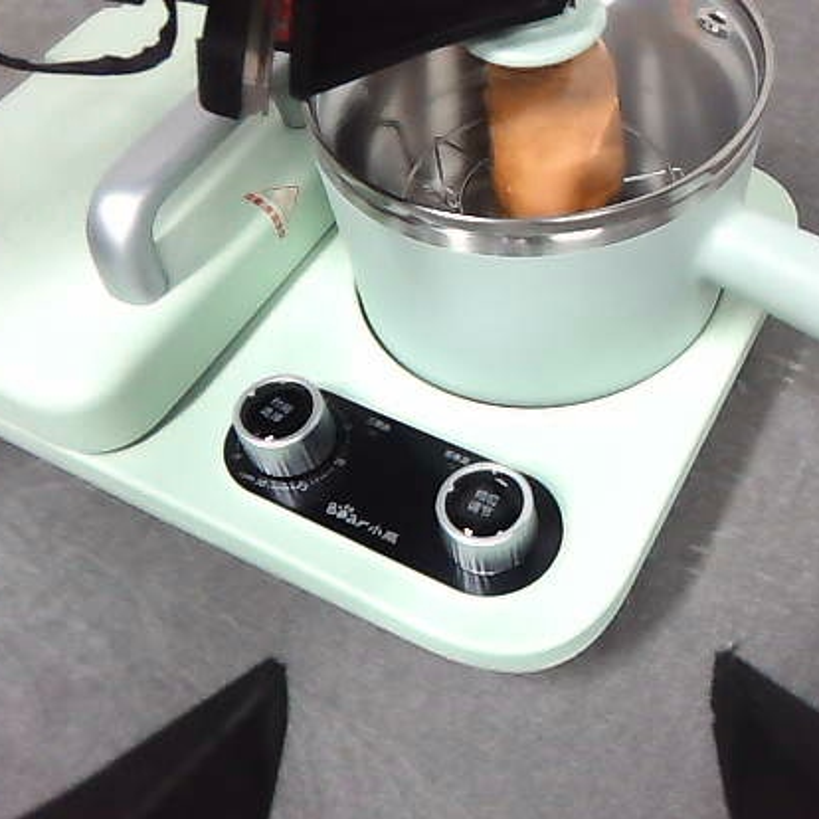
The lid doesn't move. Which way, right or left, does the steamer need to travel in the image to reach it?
right
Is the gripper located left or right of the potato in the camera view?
left
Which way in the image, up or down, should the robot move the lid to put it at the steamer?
down
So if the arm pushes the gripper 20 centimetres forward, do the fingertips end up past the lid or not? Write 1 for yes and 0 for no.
0
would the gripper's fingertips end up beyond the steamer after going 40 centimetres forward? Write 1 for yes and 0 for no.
1
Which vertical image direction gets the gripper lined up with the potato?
up
